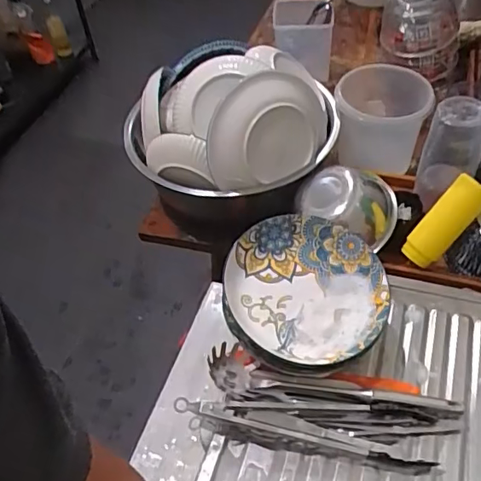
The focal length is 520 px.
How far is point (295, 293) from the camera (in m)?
0.698
